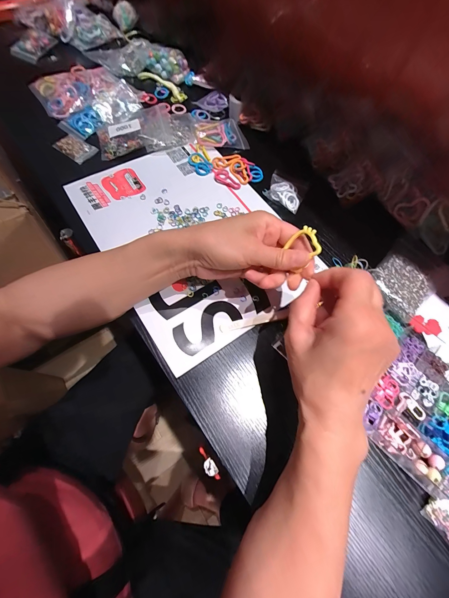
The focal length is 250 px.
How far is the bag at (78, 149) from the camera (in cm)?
40.9
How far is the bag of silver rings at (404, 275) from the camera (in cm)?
34.2
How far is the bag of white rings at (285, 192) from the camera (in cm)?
39.5
